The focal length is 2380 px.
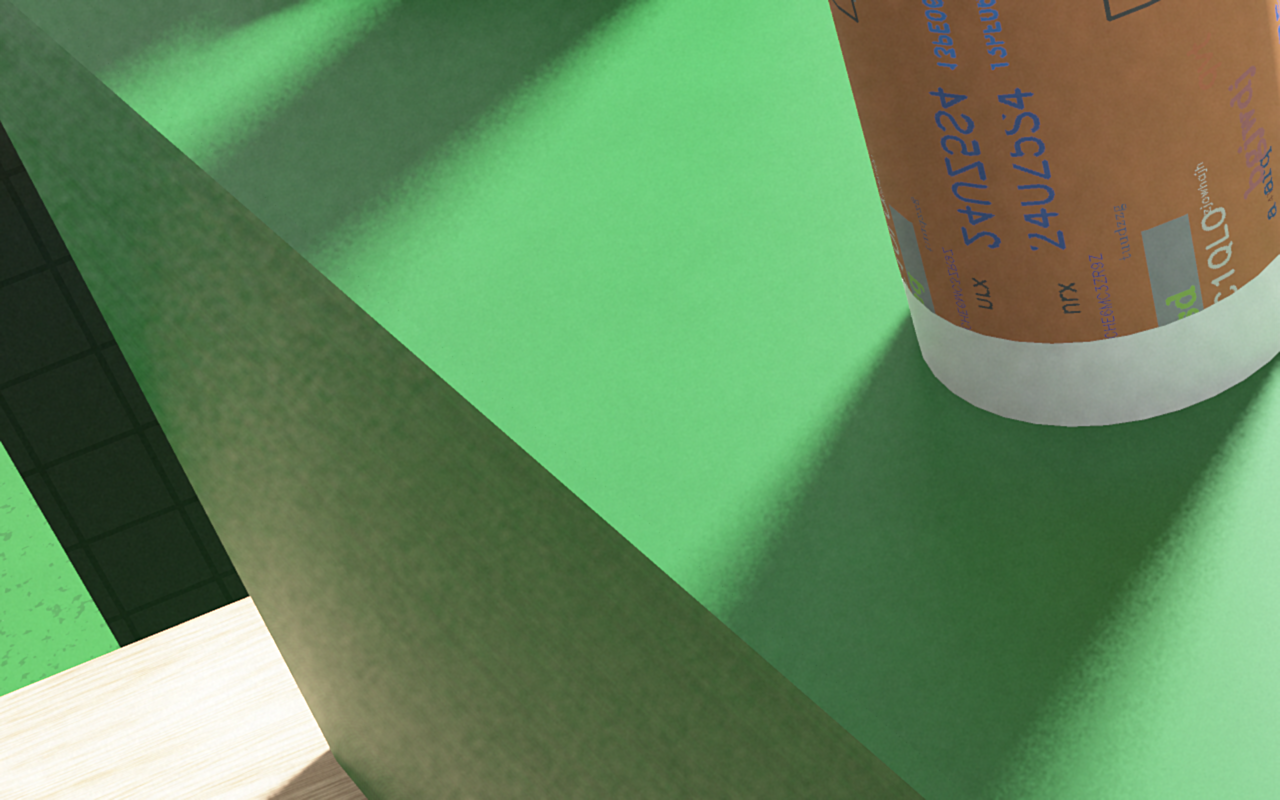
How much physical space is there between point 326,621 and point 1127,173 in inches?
15.40

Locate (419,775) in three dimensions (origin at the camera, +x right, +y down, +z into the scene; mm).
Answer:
(-61, 104, 663)

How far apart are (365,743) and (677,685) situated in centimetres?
38.5

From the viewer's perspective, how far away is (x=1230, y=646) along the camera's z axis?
291 mm

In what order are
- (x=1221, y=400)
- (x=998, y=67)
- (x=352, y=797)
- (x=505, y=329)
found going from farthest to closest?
(x=352, y=797)
(x=505, y=329)
(x=1221, y=400)
(x=998, y=67)

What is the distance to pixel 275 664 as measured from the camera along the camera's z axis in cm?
87.4

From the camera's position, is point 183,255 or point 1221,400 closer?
point 1221,400

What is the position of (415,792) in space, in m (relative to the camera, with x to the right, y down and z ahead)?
(-0.065, 0.114, 0.690)

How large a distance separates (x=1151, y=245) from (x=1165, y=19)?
0.032m

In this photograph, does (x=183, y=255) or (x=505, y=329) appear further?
(x=183, y=255)

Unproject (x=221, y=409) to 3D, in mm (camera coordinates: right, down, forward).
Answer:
(-106, 2, 605)

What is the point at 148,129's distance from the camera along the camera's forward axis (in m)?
0.481

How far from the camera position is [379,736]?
0.691 meters

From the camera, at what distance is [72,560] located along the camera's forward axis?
1305mm

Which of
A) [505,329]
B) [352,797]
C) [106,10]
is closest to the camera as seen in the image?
[505,329]

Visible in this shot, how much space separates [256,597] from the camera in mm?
764

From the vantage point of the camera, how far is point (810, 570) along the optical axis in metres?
0.323

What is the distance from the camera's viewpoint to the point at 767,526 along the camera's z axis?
1.089 ft

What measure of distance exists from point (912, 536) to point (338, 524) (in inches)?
9.78

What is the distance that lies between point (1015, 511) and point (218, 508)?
440mm

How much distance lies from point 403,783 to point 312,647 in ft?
0.160

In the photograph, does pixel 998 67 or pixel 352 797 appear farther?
pixel 352 797

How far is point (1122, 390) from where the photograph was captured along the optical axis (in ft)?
1.064
